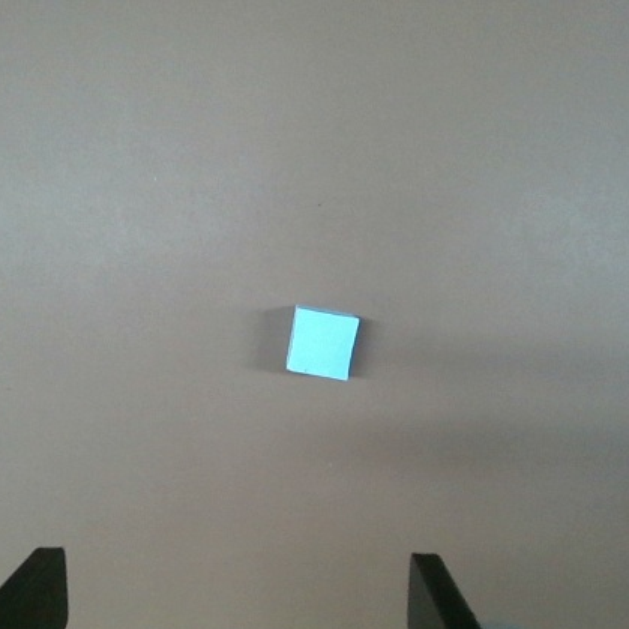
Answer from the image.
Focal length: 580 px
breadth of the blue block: 6 centimetres
